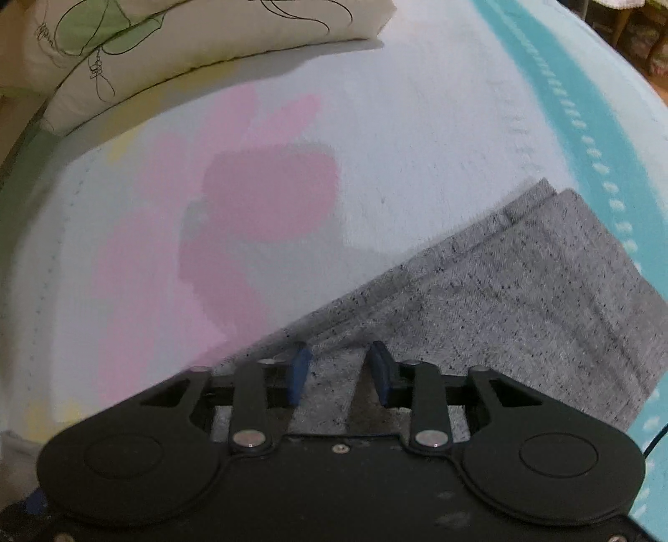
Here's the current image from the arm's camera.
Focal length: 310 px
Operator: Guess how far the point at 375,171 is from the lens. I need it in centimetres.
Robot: 21.8 centimetres
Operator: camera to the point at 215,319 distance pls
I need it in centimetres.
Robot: 19.2 centimetres
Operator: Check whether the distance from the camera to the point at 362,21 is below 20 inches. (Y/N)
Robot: Y
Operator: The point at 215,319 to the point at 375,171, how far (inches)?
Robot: 6.0 inches
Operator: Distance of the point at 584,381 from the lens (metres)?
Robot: 0.134 metres
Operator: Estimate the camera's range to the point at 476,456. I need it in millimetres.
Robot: 50 millimetres
